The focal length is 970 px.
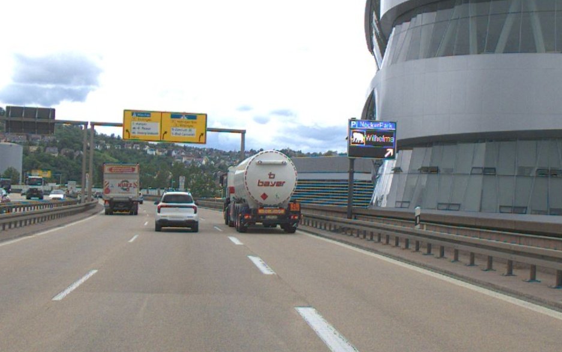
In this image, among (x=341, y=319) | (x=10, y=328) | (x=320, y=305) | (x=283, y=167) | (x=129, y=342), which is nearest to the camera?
(x=129, y=342)

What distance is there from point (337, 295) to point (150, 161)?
54.6 m

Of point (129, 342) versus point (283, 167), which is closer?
point (129, 342)

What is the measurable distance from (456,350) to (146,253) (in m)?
15.9

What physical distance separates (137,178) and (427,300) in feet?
182

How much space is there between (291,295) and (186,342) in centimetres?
514

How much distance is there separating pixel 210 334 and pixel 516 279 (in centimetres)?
881

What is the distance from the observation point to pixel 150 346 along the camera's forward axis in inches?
386

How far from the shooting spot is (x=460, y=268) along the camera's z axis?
20.7 m

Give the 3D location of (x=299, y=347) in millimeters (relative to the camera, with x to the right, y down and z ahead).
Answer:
(189, 1678, 9926)

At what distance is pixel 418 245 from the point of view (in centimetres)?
2756

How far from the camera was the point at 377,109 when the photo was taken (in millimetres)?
42122

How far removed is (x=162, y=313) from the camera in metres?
12.6

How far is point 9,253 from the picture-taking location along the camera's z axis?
24.1 meters

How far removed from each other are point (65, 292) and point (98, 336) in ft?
15.4

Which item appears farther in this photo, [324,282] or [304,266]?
[304,266]

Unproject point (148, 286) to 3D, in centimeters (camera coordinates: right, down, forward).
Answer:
(-226, 178, 1638)

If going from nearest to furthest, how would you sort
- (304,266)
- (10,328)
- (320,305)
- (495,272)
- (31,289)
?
(10,328) → (320,305) → (31,289) → (495,272) → (304,266)

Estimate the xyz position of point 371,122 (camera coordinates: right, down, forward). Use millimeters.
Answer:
(3906, -2190, 42124)

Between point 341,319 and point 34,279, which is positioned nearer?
point 341,319

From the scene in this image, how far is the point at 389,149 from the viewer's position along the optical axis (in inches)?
1659

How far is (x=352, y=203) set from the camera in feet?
139

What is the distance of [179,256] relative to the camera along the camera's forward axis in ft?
79.3
